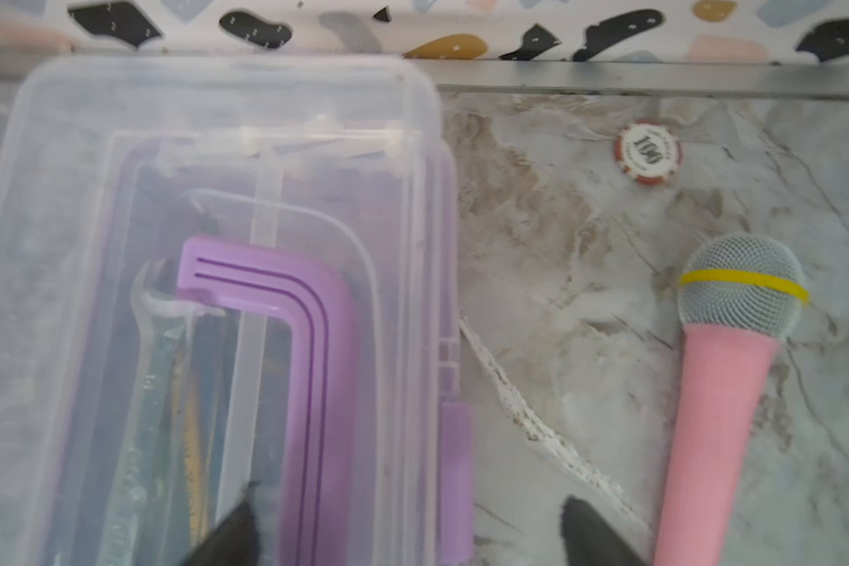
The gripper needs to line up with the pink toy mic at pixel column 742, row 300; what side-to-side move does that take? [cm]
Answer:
15.4 to the right
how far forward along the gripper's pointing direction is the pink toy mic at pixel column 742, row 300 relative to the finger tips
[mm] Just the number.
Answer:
107
